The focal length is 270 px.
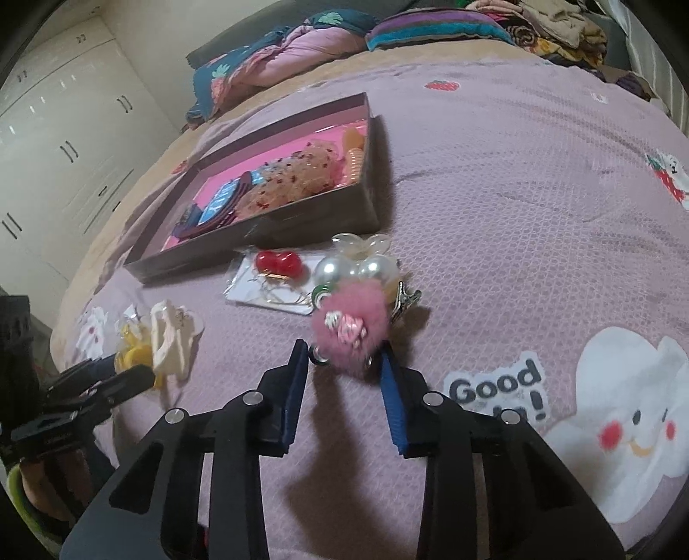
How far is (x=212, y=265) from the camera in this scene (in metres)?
0.218

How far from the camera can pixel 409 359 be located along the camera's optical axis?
4.67 inches

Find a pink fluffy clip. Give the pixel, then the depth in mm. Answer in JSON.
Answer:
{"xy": [349, 330], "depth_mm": 107}

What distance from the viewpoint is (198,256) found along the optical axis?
0.209m

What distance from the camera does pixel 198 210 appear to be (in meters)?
0.289

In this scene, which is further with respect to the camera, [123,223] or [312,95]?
[123,223]

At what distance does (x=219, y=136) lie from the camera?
517 mm

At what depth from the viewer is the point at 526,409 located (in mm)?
83

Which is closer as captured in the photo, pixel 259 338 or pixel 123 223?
pixel 259 338

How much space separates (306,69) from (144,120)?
2062 millimetres

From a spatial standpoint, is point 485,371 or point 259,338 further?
point 259,338

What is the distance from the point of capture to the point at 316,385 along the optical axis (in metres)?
0.127

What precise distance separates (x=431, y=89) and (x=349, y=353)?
1.300 feet

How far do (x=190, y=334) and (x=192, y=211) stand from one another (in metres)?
0.181

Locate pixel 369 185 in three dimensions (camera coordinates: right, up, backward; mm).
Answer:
(19, 66, -170)

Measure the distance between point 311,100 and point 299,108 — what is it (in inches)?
1.63

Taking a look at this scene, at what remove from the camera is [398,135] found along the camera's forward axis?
0.787 ft

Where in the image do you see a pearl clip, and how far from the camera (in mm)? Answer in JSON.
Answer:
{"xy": [358, 269], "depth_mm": 129}

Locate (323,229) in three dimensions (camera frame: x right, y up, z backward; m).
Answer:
(-0.013, 0.036, -0.176)
